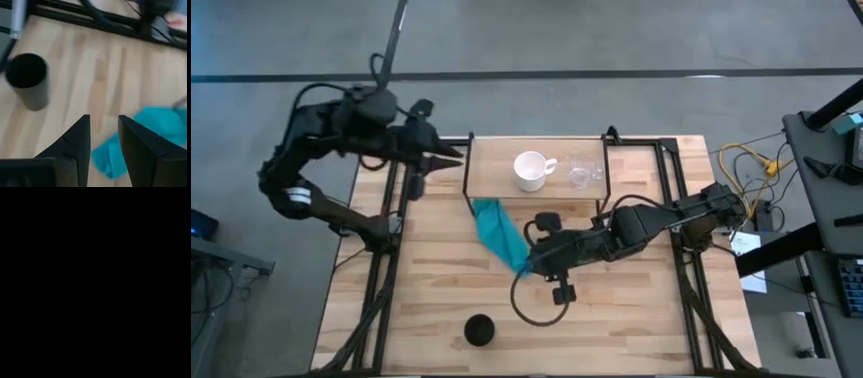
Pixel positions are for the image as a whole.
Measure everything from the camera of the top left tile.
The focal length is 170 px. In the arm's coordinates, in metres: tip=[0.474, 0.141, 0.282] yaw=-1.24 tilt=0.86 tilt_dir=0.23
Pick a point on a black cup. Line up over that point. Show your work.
Black cup: at (28, 80)
Spot straight below the gripper: (81, 165)
Gap right in the image ≈ -0.124 m
Gap up in the image ≈ 0.161 m
Image right, in the arm's axes = (cos(yaw), sin(yaw)) = (cos(-1.24), sin(-1.24)) = (0.325, -0.946)
Image up, in the arm's axes = (-sin(yaw), cos(yaw)) = (0.946, 0.325)
Move = gap right * image right + gap up * image up = -0.124 * (0.325, -0.946) + 0.161 * (0.946, 0.325) = (0.112, 0.170) m
New position = tip + move = (0.474, 0.141) + (0.112, 0.170) = (0.586, 0.311) m
Distance to move = sqrt(0.112^2 + 0.170^2) = 0.204 m
Lined up to begin with (within 0.02 m)? 0.204 >= 0.02, so no
